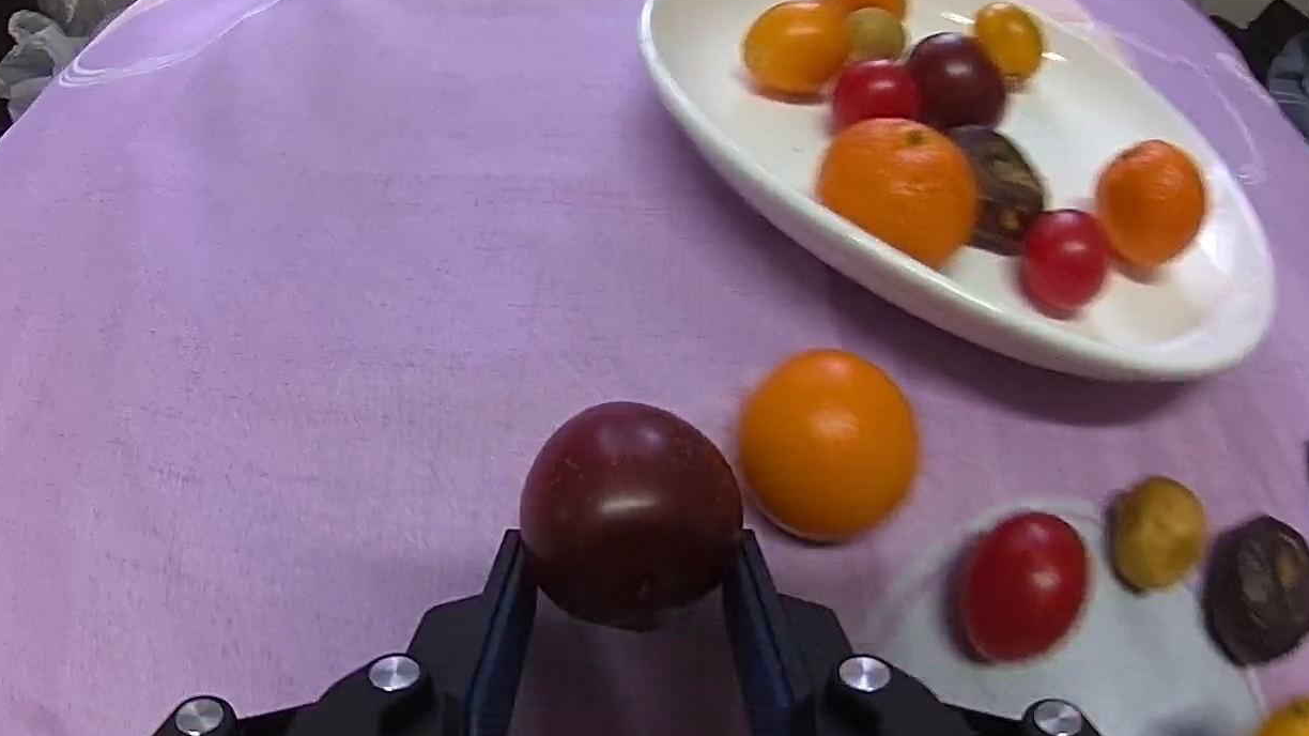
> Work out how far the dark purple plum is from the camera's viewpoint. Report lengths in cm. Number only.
9.9
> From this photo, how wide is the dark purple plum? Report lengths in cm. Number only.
3.6
